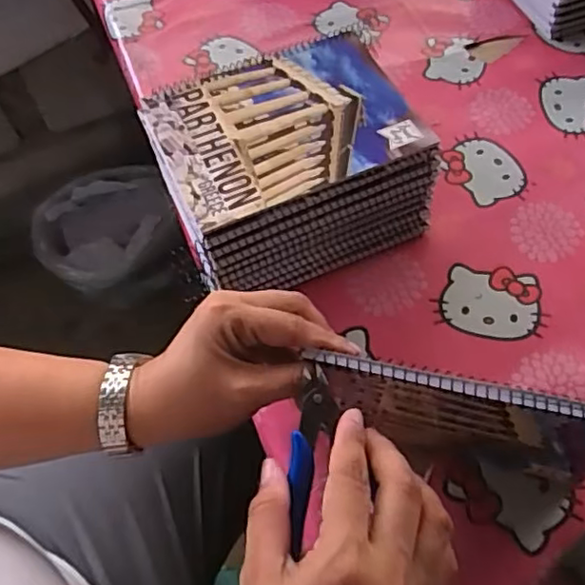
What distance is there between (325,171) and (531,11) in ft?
1.336

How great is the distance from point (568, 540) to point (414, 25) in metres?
0.543

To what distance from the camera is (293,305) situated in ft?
1.194

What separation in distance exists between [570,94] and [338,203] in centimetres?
33.6

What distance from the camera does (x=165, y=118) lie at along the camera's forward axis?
485 millimetres

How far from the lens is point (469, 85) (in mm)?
636

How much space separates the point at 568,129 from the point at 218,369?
465 mm

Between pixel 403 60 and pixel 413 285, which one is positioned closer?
pixel 413 285

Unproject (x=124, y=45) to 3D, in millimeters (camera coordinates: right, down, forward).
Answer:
(-192, -282, 679)

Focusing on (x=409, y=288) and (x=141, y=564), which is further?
(x=409, y=288)

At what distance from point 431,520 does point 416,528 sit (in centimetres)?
1.2

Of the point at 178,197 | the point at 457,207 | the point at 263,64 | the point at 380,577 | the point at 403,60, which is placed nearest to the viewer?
the point at 380,577

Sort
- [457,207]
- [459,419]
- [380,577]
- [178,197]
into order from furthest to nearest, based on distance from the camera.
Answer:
1. [457,207]
2. [178,197]
3. [459,419]
4. [380,577]

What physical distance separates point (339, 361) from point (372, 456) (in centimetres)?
5.4

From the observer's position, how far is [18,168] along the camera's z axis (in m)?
1.157

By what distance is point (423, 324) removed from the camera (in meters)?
0.514

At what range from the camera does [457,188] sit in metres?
0.577

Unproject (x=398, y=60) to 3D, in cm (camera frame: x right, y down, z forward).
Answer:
(11.9, -26.0, 65.8)

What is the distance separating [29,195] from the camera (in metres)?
1.206

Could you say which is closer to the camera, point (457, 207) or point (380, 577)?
point (380, 577)

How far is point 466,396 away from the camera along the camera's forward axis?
0.340 metres

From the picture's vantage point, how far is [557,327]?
50.5 cm

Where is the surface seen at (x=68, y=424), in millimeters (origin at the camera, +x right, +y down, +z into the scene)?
(-125, 72, 357)
